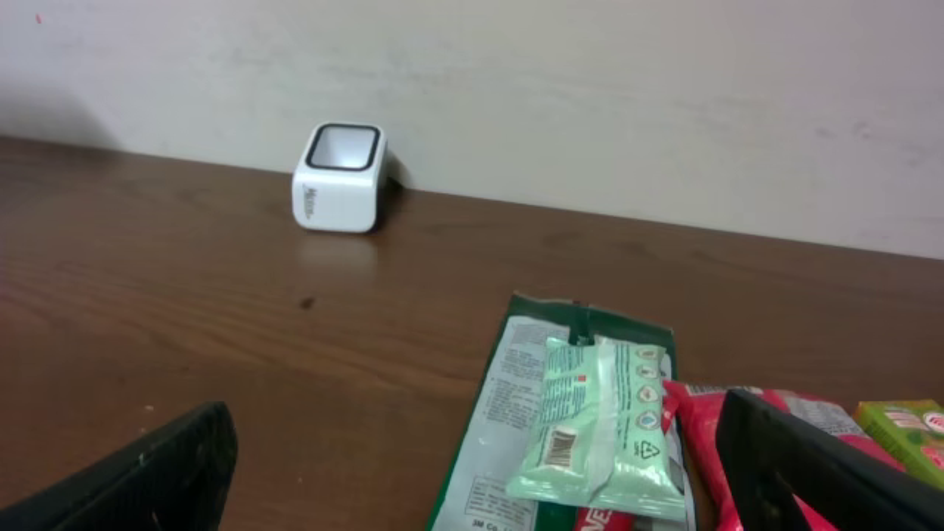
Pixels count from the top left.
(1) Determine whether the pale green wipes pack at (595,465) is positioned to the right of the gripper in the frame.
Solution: yes
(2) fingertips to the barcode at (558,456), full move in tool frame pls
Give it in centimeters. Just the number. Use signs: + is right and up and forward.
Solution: 4.8, -12.8, 11.8
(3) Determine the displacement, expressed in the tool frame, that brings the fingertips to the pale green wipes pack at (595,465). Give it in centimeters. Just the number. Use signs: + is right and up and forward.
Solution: 6.5, -12.5, 10.9
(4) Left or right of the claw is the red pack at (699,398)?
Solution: right
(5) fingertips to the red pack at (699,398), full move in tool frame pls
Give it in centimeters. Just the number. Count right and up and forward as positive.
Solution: 14.8, -13.4, 17.1
